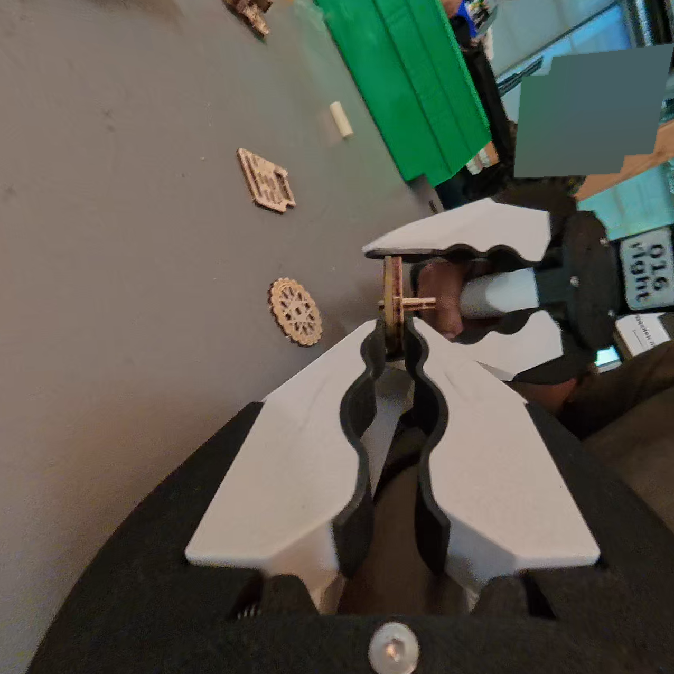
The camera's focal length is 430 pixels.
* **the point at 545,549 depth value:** 6 cm
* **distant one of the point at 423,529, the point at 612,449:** the point at 612,449
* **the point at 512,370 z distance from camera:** 18 cm
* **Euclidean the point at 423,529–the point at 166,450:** 8 cm
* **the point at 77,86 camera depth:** 16 cm
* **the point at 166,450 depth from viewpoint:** 13 cm
